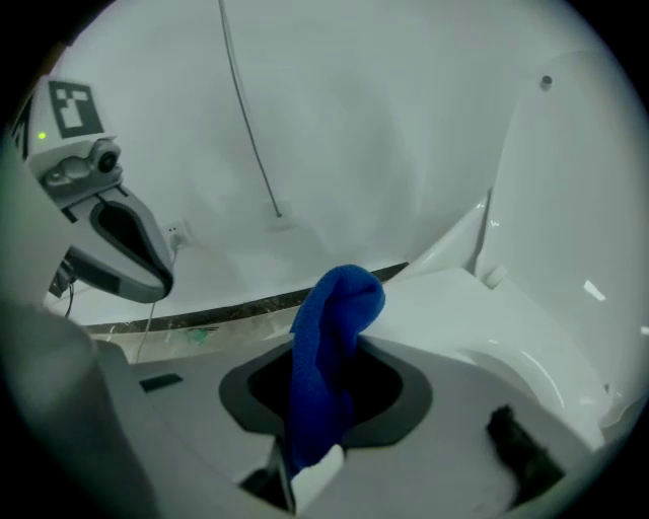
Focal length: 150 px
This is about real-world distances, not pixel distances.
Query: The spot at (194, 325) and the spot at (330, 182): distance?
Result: 832 mm.
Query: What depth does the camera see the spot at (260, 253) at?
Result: 518 mm.
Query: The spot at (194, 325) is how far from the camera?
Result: 540 mm.
